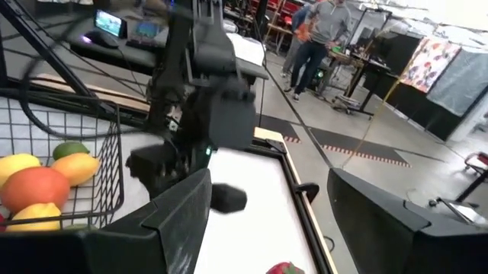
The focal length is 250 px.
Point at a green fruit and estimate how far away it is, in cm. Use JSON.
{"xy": [70, 148], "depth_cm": 43.3}
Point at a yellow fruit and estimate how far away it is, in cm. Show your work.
Pixel: (77, 166)
Opposite edges: (66, 156), (89, 177)
Size in the image = √((89 − 66)² + (177 − 156)²) = 31 px
Real size ≈ 5.1 cm
Depth = focal length × real size ÷ size in the image = 250 × 5.1 ÷ 31 = 41.1 cm
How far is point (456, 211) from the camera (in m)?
2.348
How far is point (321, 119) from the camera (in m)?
3.704
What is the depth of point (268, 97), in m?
3.856
